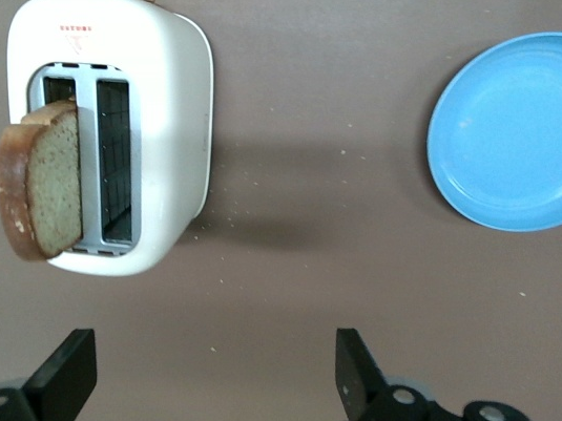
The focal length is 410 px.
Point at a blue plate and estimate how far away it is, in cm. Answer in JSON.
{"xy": [513, 137], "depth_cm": 41.9}
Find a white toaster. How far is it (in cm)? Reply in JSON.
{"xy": [171, 116], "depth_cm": 30.0}
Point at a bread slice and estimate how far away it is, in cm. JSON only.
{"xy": [40, 184], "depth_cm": 26.5}
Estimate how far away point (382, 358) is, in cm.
50.9
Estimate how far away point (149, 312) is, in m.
0.528
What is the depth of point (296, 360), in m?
0.523
